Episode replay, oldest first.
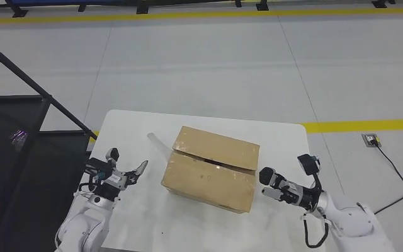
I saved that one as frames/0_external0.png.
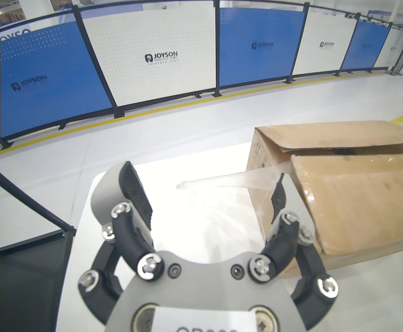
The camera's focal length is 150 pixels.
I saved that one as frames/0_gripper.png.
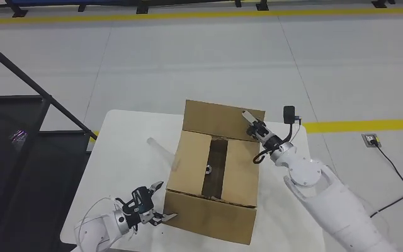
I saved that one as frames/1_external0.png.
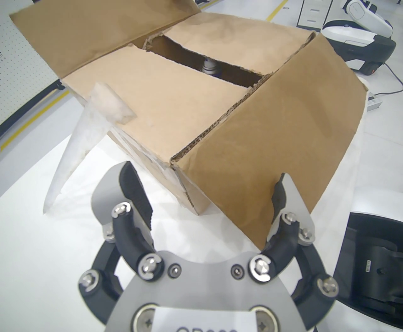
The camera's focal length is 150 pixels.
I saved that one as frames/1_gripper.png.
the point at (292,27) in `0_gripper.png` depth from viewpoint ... 2.07 m
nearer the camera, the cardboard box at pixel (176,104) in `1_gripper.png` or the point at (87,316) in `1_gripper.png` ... The cardboard box at pixel (176,104) in `1_gripper.png`
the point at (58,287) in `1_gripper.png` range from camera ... 0.20 m
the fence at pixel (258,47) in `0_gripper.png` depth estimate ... 2.13 m
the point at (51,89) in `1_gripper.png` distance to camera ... 1.59 m
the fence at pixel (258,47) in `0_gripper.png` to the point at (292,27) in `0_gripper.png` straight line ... 0.59 m
